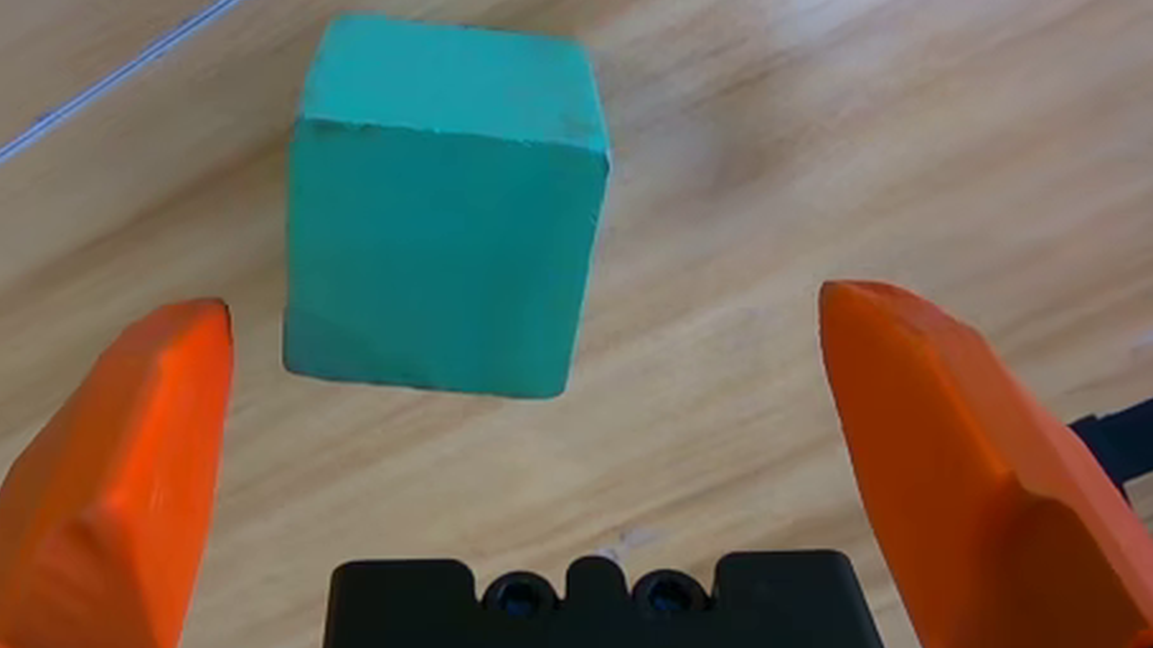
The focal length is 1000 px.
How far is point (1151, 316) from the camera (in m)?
0.182
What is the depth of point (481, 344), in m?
0.138
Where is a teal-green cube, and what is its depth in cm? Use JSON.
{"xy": [448, 204], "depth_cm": 12.7}
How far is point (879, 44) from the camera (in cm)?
15.6
